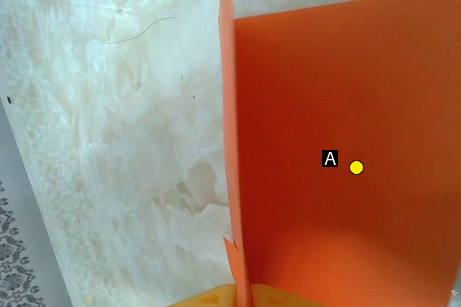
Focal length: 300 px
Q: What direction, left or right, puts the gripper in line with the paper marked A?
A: right
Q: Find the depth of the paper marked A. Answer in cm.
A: 9.5 centimeters
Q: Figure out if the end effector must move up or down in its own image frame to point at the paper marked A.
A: up
